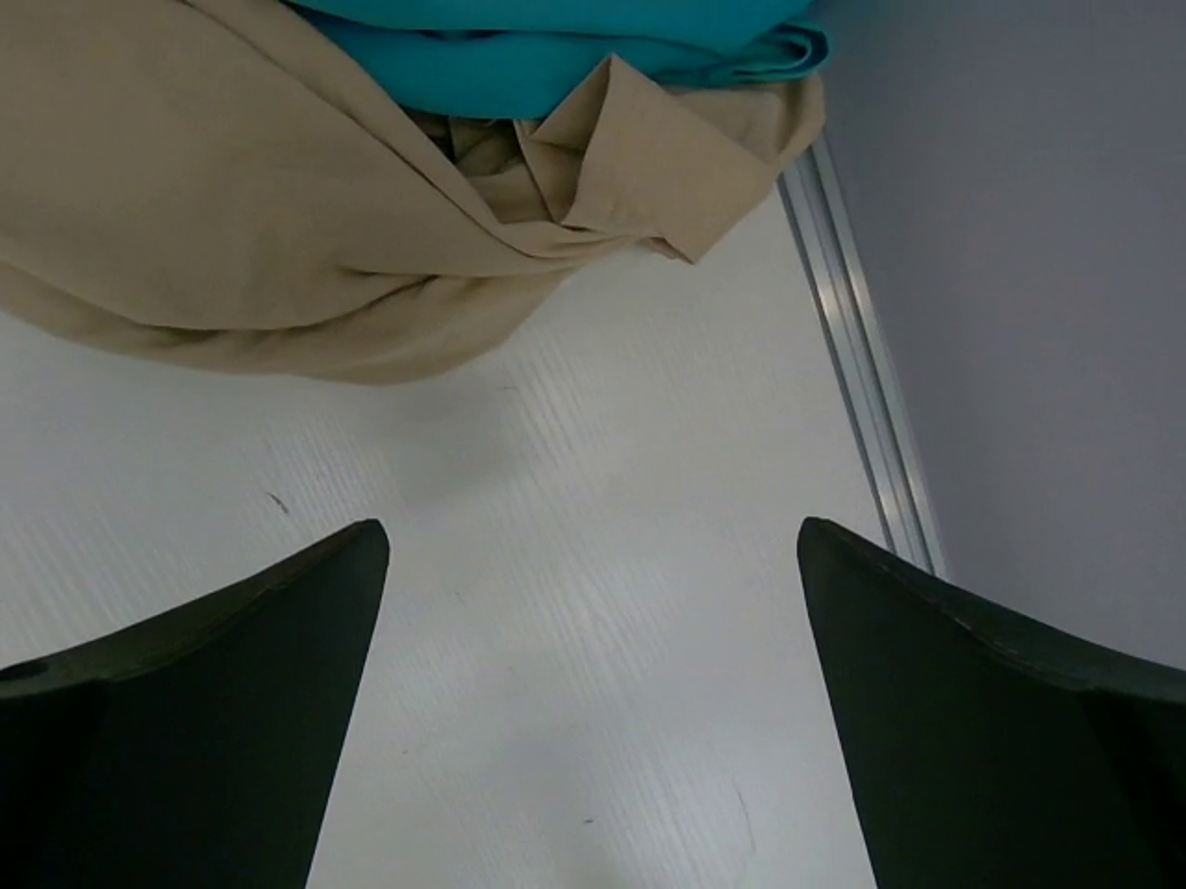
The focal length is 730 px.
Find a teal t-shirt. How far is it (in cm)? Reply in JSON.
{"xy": [556, 49], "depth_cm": 26.2}
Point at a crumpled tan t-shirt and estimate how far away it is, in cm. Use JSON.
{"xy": [260, 223], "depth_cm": 29.0}
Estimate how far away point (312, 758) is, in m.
0.114
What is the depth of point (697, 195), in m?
0.271
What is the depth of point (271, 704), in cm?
10.0
